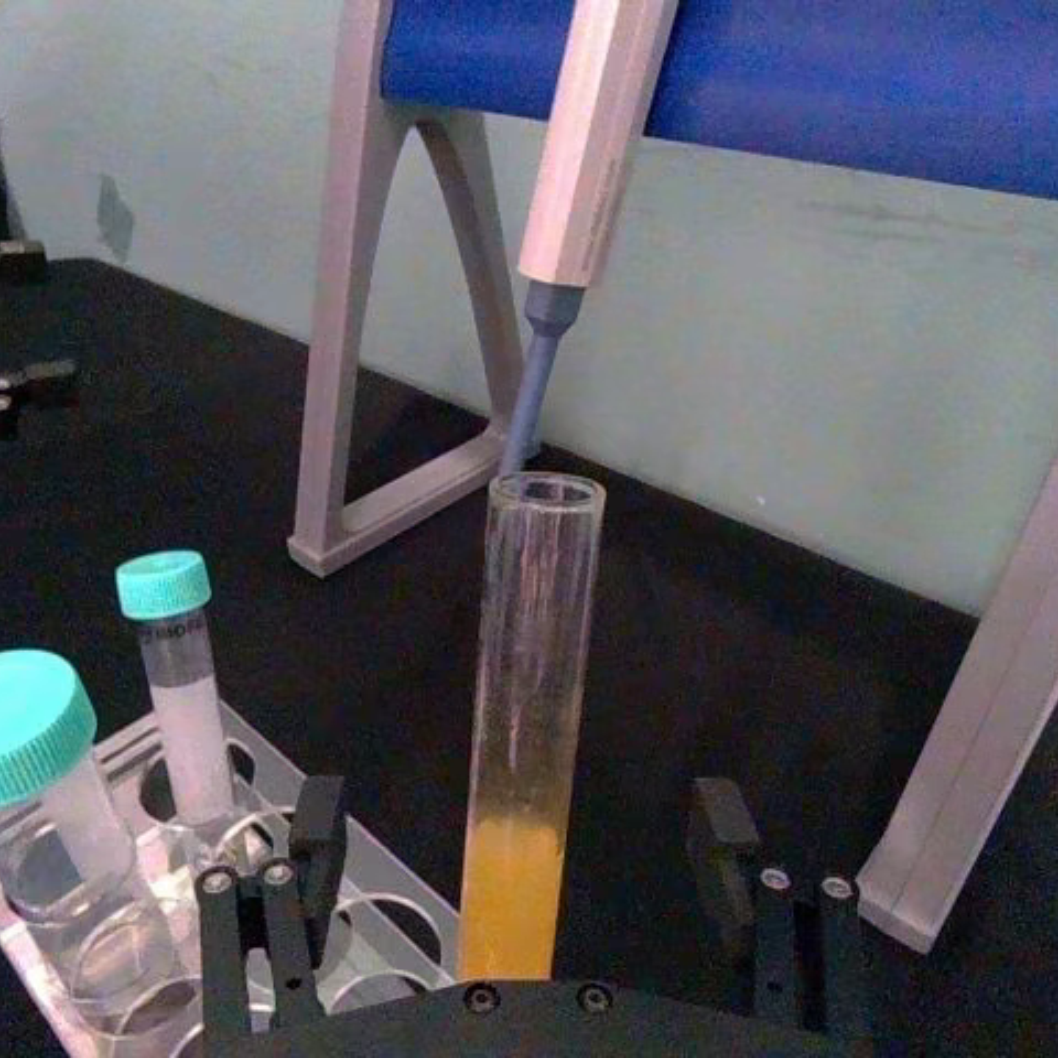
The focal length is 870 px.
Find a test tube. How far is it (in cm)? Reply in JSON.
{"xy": [545, 516], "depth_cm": 12.6}
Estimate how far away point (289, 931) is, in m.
0.126
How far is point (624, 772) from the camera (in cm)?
32.0
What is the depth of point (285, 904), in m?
0.131
